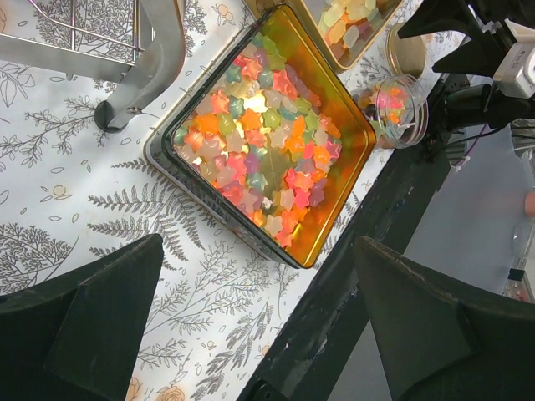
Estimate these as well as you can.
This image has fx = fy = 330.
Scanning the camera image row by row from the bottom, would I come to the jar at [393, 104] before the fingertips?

no

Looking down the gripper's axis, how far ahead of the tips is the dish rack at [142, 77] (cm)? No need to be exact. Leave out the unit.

7

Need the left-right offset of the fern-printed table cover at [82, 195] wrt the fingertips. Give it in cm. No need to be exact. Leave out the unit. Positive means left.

13

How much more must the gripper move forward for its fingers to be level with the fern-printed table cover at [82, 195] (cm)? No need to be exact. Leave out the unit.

7

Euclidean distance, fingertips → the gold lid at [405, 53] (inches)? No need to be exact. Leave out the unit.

17

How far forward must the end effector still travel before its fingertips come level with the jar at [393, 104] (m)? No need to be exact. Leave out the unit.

0.25

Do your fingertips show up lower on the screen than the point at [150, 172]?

yes

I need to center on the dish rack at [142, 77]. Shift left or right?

left

